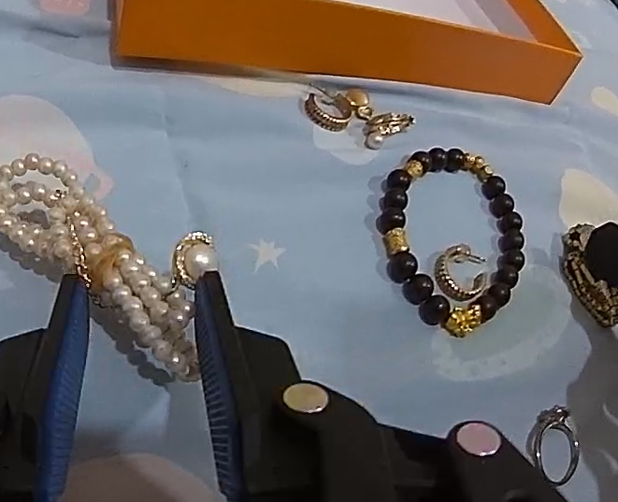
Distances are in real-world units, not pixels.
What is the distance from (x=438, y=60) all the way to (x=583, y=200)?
9.0 cm

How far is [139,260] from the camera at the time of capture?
12.9 cm

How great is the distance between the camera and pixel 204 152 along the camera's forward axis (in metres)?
0.170

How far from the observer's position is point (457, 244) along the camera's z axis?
187 mm

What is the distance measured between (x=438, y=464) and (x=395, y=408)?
7.3cm

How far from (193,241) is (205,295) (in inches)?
1.34

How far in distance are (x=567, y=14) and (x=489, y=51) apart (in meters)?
0.191

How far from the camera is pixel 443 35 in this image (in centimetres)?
20.1

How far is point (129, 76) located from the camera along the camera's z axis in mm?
175

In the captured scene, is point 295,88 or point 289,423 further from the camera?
point 295,88

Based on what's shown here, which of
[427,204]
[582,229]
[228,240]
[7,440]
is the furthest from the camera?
[582,229]

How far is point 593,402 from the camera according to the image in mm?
177

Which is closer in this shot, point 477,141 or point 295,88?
point 295,88

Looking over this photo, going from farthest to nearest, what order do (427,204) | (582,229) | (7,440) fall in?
(582,229) → (427,204) → (7,440)

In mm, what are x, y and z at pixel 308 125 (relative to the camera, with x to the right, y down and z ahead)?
(0, -42, 193)

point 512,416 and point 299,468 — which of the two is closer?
point 299,468

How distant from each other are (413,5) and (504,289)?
6.31 inches

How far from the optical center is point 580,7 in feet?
1.226

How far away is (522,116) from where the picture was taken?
245 millimetres

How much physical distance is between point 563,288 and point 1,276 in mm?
183

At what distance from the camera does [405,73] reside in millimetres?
214

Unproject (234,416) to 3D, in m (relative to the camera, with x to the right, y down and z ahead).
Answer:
(-0.010, 0.024, 0.080)

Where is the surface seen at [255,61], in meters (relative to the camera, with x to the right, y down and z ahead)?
(-0.017, -0.065, 0.189)
